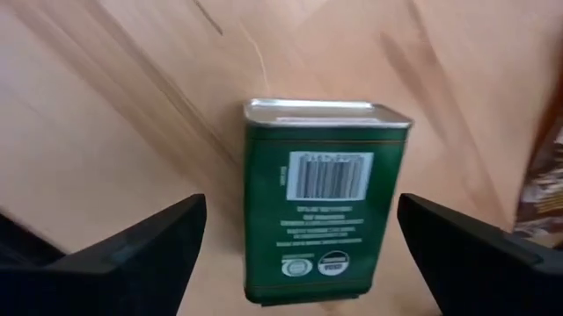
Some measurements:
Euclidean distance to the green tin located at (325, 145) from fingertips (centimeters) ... 2.8
